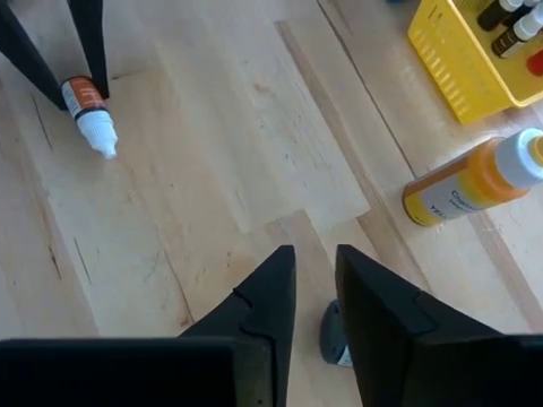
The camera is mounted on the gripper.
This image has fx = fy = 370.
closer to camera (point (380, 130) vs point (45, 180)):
point (45, 180)
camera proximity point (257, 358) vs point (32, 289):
point (257, 358)
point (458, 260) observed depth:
0.251 m
